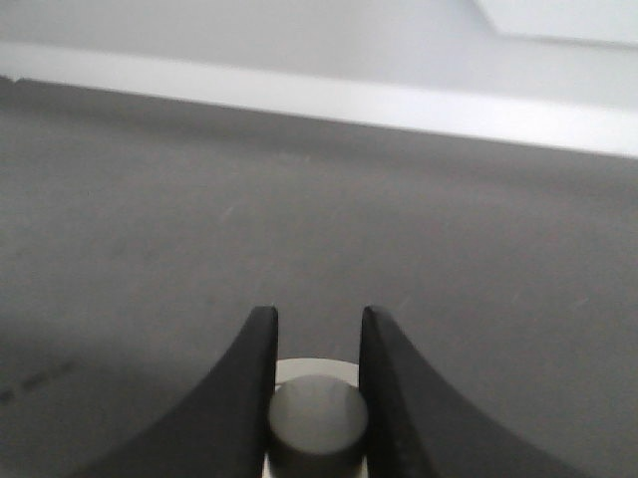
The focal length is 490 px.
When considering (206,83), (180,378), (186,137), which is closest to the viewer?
(180,378)

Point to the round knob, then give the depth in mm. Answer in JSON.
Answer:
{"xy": [317, 423], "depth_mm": 88}

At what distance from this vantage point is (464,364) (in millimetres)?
292

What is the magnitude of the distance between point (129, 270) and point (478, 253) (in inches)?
10.60

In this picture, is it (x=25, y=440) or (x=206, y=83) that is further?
(x=206, y=83)

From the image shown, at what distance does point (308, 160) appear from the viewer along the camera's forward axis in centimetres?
55.5

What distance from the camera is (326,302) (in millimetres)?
334

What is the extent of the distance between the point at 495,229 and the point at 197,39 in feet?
1.58

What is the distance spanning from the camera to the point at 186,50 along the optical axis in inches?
27.28

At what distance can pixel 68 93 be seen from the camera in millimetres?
745

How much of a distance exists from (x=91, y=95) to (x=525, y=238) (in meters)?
0.64

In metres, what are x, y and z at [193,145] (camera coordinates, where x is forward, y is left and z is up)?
(0.582, 0.152, 0.091)

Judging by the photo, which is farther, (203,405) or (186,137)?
(186,137)

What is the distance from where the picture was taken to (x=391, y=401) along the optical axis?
3.08 inches

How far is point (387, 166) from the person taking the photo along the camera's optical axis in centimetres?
55.1

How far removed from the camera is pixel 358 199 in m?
0.48

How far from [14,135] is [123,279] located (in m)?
0.35

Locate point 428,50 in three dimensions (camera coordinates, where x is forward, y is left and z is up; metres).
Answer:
(0.603, -0.128, 0.210)
